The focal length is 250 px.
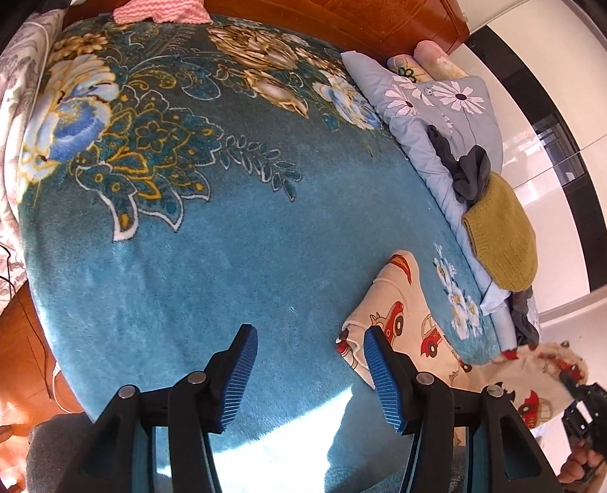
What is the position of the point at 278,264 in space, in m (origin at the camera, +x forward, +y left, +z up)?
(0.218, 0.022, -0.016)

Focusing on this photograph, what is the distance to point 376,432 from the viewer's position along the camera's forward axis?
19.8 cm

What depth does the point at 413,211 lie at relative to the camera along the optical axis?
0.43m

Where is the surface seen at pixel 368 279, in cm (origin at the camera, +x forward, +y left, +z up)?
(28.0, -7.5, -3.8)

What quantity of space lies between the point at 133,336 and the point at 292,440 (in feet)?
0.47

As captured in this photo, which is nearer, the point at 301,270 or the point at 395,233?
the point at 301,270

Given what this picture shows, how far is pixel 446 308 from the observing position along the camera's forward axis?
37.2 centimetres

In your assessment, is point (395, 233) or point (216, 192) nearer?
point (216, 192)

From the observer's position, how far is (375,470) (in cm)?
17.5

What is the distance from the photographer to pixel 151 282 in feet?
0.49

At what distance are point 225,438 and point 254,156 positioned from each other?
0.26m

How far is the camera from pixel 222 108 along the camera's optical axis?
0.26m

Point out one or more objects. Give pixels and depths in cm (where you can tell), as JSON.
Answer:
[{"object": "pink striped cloth", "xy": [162, 5]}, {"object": "teal flowered blanket", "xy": [223, 263], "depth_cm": 18.9}, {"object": "grey flowered pillow", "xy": [445, 107], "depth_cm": 73.5}, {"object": "mustard knit", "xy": [503, 238], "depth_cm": 43.6}, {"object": "wooden headboard", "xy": [365, 11]}, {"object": "light blue daisy quilt", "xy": [422, 112]}]

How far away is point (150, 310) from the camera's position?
142 mm

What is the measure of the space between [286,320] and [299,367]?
0.04 m

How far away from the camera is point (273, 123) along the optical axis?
305mm

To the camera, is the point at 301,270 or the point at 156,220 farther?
the point at 301,270
